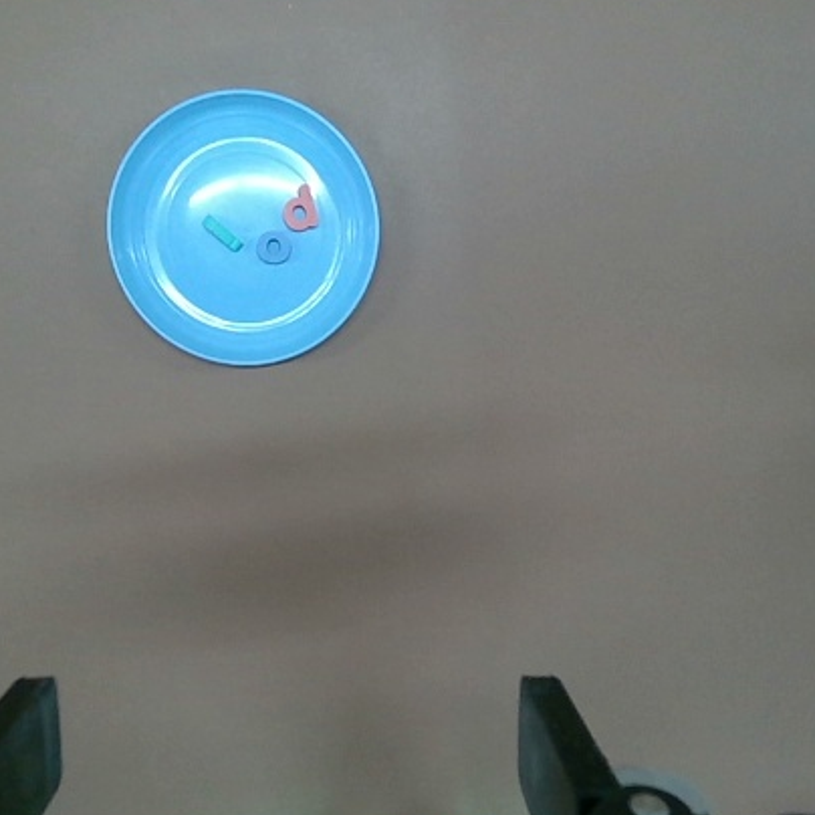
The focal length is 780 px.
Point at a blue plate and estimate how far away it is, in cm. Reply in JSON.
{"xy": [228, 269], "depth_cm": 59.4}
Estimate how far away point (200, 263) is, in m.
0.591
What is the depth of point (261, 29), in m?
0.572
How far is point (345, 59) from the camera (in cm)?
58.0
